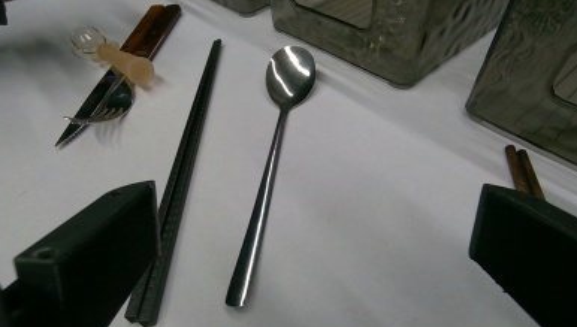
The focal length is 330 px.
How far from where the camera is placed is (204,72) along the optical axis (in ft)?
0.85

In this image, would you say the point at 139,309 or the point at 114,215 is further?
the point at 139,309

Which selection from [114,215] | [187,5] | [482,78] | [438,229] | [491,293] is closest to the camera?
[114,215]

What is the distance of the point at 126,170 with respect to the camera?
0.652 ft

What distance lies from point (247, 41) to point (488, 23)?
19.6cm

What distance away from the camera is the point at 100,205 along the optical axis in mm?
73

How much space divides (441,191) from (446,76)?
4.11 inches

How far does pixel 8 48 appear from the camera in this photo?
333 mm

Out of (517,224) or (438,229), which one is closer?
(517,224)

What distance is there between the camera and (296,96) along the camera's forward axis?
0.734ft

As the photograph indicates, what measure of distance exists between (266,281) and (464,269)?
3.35 inches

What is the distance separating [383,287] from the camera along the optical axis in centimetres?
13.7

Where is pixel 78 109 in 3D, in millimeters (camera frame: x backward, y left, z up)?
(-248, 164, 42)

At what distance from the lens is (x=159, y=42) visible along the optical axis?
0.30m

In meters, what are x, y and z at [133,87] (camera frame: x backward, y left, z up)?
(-0.261, 0.126, 0.062)

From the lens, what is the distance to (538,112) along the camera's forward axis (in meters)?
0.17

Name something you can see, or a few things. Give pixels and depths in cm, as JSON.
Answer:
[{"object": "steel spoon", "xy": [271, 167], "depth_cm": 18.8}]

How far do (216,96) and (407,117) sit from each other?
5.33 inches
